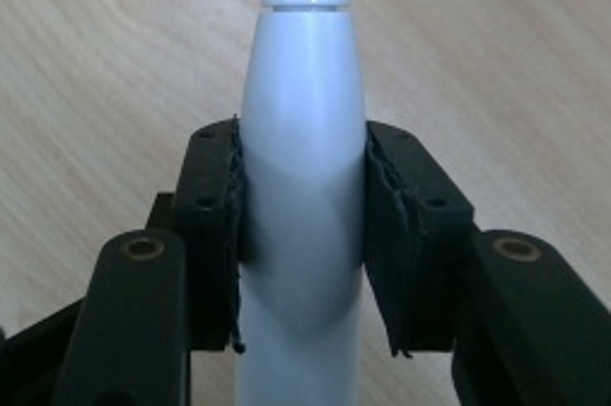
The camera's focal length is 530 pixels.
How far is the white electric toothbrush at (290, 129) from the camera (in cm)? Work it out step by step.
Real span: about 2.1 cm
Opposite edges: (242, 129), (363, 131)
Span in pixels = sqrt((363 - 242)^2 + (131 - 129)^2) = 121 px
Distance from the camera = focal length * real span / span in pixels = 530 * 2.1 / 121 = 9.2 cm
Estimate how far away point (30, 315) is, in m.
0.171
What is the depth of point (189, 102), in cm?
17.8
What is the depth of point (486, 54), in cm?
17.8
